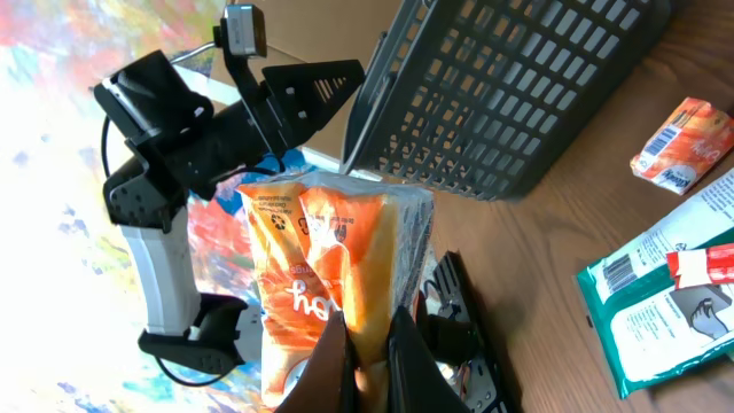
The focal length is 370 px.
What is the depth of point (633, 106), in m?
0.44
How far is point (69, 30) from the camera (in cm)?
84.2
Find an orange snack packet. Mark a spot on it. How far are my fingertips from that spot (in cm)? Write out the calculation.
Where the fingertips would meet: pixel (362, 341), depth ≈ 9.5 cm
Orange snack packet: pixel (692, 141), depth ≈ 31.9 cm
Forward = object depth - fingertip depth = 31.9 - 9.5 = 22.4 cm
Right of the fingertips ≈ 28.5 cm
Down from the fingertips ≈ -8.9 cm
Total distance = √(forward² + right² + down²) = √(22.4² + 28.5² + (-8.9)²) = 37.3 cm
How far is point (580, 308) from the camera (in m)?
0.41
